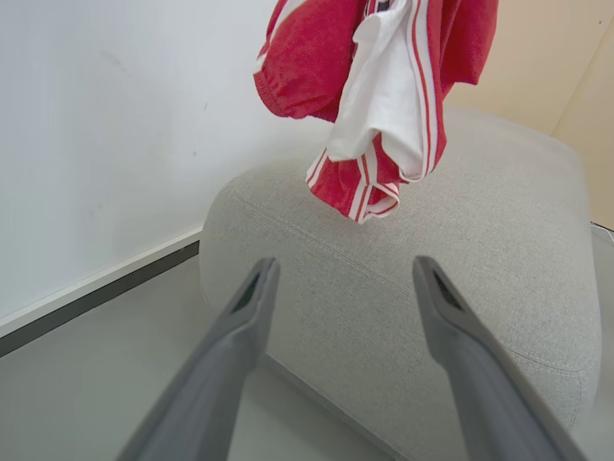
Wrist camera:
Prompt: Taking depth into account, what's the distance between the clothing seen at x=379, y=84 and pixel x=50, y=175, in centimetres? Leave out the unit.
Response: 51.3

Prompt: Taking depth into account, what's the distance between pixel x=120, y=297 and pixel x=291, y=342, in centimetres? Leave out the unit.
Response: 43.2

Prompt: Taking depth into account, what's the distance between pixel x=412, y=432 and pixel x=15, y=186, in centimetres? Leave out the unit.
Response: 63.1

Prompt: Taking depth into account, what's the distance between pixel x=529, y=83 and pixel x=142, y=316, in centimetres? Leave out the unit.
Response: 169.2

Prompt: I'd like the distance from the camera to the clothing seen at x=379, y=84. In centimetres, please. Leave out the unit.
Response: 24.8

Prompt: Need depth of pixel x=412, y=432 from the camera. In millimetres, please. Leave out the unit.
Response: 391

